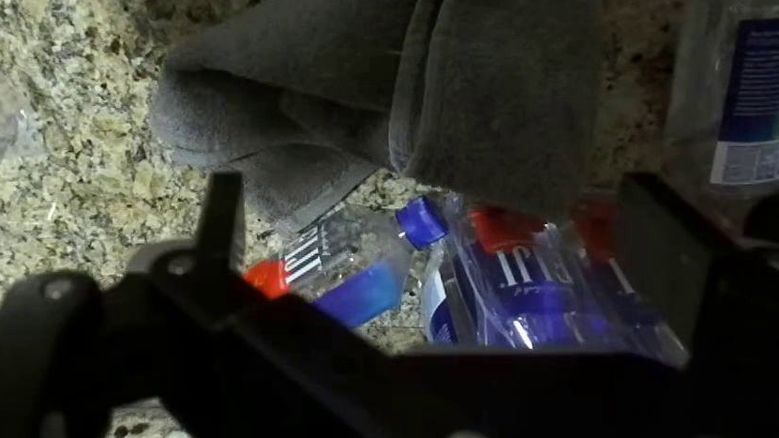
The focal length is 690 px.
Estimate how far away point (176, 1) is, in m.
0.40
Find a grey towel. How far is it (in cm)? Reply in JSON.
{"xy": [411, 63], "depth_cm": 33.0}
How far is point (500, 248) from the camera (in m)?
0.41
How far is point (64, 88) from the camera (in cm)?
42.5
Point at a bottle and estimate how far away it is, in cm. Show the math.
Position in the image: (341, 264)
Opposite edges: (323, 217), (386, 310)
Span in the image = √((386 − 323)² + (310 − 217)²) = 112 px
Actual span ≈ 7.8 cm
Distance from the camera = focal length × actual span ÷ span in the image = 690 × 7.8 ÷ 112 = 48.1 cm
